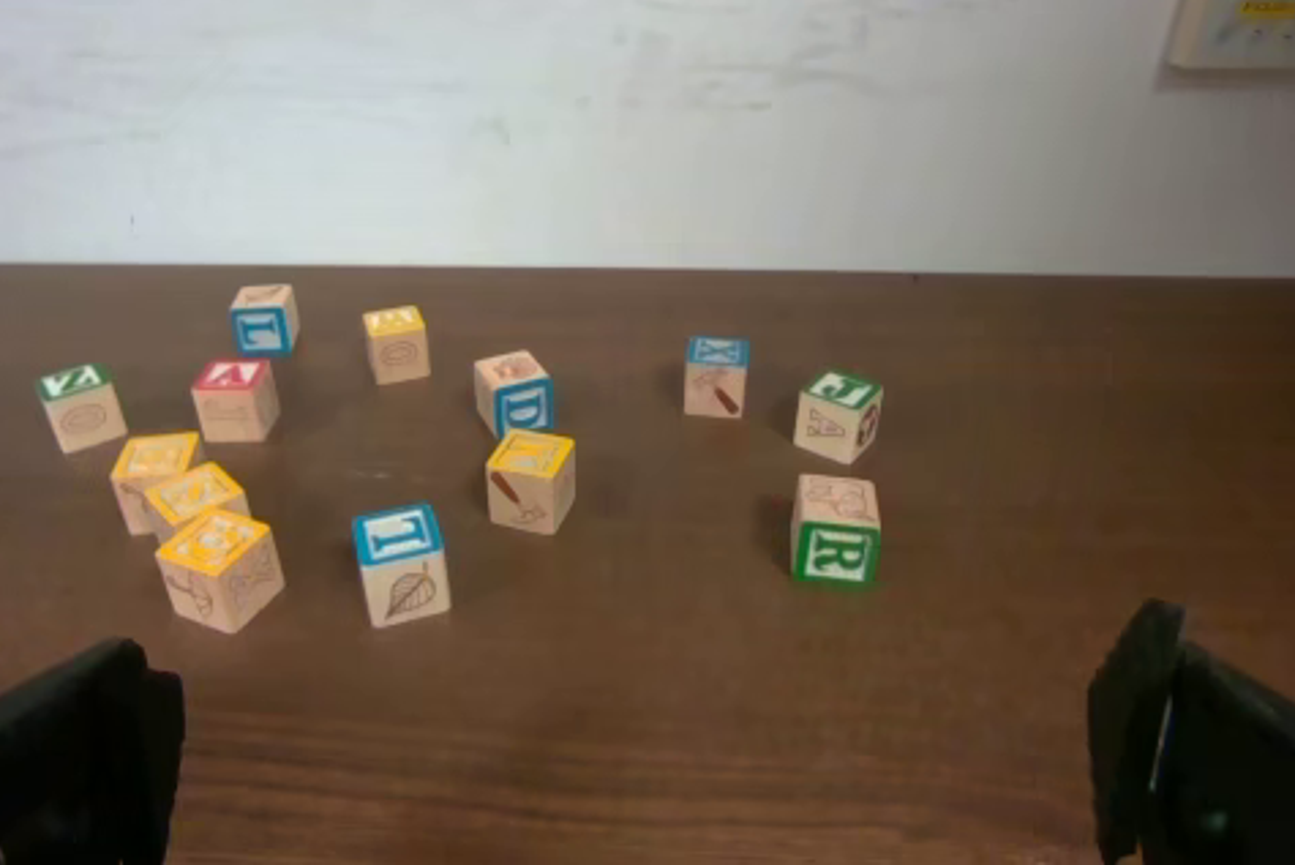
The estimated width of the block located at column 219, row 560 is 0.047 m.
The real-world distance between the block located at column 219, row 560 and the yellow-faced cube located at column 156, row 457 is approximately 0.081 m.
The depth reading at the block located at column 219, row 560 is 0.319 m.
